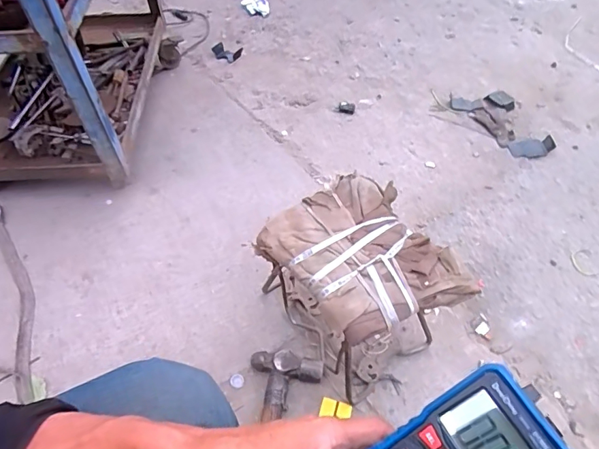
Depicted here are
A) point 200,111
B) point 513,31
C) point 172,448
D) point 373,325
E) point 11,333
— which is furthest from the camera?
point 513,31

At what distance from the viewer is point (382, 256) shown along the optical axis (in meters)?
0.623

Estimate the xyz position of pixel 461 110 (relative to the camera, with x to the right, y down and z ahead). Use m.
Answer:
(0.452, -0.319, 1.226)

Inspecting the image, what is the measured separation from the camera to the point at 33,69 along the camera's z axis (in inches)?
44.17

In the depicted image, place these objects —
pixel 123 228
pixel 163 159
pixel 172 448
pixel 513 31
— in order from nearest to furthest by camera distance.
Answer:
pixel 172 448 → pixel 123 228 → pixel 163 159 → pixel 513 31

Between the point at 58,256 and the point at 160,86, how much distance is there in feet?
1.998

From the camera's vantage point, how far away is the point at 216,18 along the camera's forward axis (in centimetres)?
152.8

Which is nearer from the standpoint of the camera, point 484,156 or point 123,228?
point 123,228

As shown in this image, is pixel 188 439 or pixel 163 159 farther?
pixel 163 159

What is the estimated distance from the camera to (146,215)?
3.219 feet

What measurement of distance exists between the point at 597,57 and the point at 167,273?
1.455 m

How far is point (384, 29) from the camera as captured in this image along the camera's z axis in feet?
4.895

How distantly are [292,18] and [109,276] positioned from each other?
1124 millimetres

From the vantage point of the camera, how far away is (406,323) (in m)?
0.826

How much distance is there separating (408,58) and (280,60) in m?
0.405

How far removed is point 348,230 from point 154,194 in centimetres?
55.5

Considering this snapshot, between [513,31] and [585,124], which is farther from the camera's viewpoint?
[513,31]

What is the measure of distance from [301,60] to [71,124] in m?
0.712

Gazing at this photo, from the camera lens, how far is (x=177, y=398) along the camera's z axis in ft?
1.106

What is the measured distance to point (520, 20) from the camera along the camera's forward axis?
152.9cm

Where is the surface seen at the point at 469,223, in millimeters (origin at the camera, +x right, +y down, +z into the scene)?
(371, -2, 959)

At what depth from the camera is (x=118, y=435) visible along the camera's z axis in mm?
267

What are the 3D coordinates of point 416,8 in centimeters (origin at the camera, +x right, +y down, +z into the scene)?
(42.5, -78.3, 159.0)
